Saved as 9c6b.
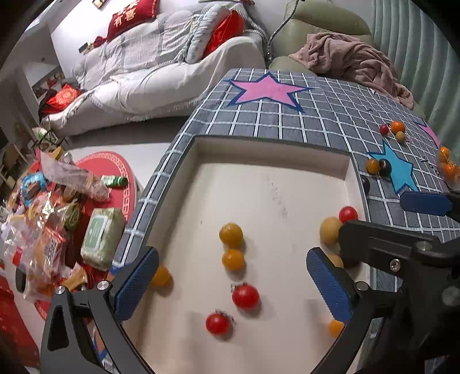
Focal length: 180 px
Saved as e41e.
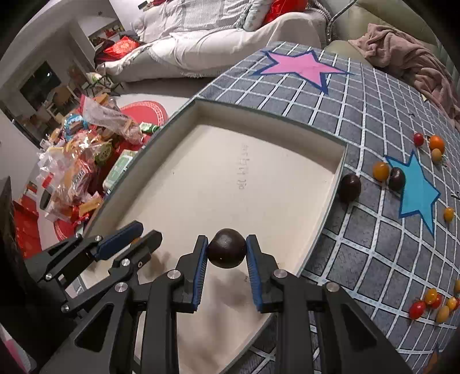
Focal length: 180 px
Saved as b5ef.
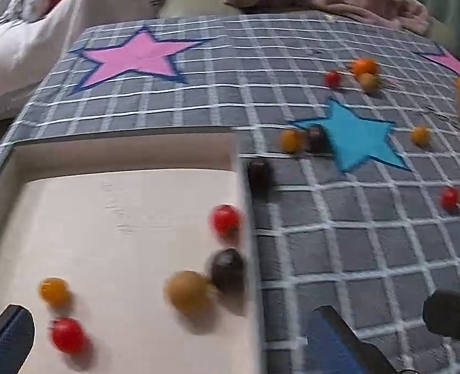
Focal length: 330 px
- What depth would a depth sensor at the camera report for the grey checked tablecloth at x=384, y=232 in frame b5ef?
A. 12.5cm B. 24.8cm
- B.
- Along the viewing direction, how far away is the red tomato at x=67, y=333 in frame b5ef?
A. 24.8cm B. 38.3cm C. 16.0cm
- C.
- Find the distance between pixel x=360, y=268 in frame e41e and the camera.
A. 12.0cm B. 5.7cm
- A.
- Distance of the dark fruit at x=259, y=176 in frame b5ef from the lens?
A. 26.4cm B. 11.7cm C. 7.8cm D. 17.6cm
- A.
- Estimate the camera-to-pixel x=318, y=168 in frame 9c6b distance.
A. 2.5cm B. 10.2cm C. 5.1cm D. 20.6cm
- D.
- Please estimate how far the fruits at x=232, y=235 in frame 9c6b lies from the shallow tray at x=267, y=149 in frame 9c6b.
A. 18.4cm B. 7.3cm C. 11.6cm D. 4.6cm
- C.
